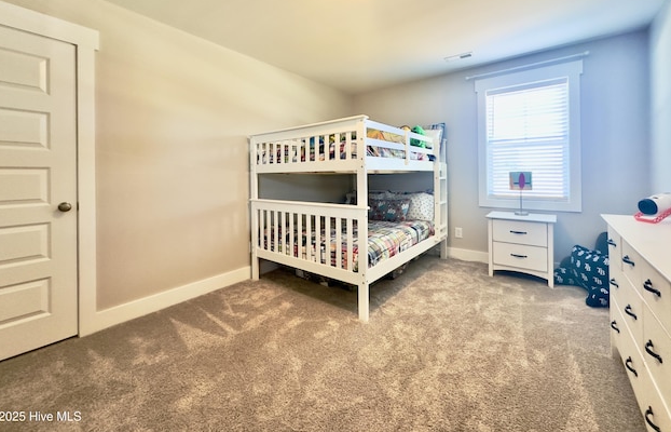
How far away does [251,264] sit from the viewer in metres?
2.85

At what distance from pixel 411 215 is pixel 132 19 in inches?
116

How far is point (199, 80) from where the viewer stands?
2406 mm

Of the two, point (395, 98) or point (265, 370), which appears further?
point (395, 98)

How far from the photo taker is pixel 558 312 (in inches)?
82.9

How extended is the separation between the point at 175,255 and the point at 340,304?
137cm

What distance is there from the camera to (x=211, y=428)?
1.17 meters

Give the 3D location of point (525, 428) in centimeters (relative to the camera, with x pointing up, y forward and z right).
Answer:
(-83, 115, 74)

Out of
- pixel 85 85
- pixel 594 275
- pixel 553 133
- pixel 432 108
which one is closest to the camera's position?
pixel 85 85

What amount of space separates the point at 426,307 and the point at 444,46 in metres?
2.32

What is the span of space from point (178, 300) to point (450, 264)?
107 inches

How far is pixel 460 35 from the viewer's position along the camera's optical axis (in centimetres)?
245

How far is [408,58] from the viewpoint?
2926 mm

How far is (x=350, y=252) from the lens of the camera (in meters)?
2.05

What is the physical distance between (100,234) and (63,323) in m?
0.57

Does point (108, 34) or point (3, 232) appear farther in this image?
point (108, 34)

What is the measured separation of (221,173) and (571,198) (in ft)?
10.9

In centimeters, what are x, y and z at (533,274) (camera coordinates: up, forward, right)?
(-54, 270, 182)

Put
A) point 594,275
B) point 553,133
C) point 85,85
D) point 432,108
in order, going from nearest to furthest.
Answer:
point 85,85 → point 594,275 → point 553,133 → point 432,108

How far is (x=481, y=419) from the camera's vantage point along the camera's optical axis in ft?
3.91

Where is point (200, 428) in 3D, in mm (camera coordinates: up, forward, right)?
(-849, 1167, -543)

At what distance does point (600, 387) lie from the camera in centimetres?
135
